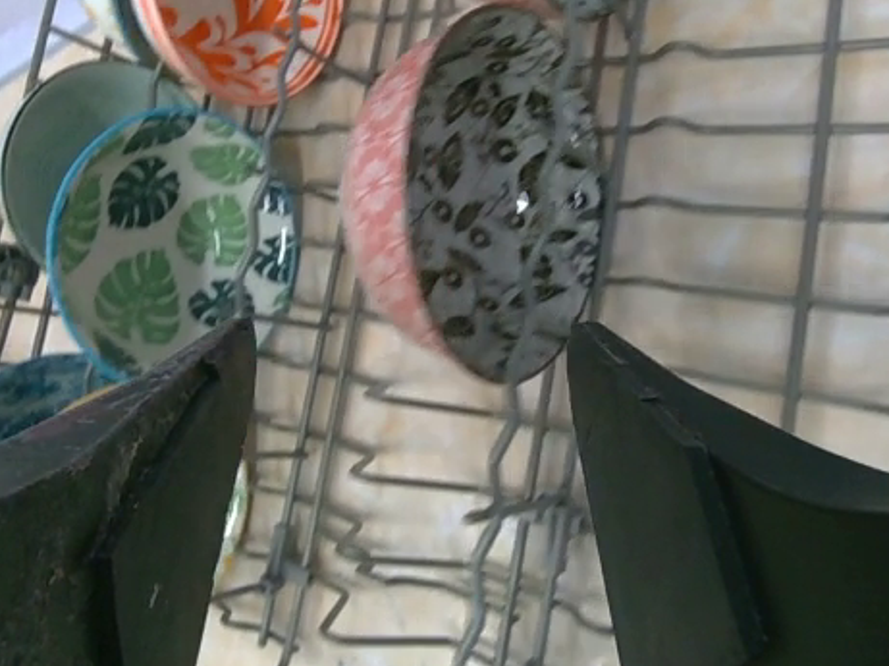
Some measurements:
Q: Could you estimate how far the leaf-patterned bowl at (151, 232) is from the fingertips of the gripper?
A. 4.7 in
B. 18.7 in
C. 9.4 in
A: C
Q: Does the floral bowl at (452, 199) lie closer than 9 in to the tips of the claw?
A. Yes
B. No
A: A
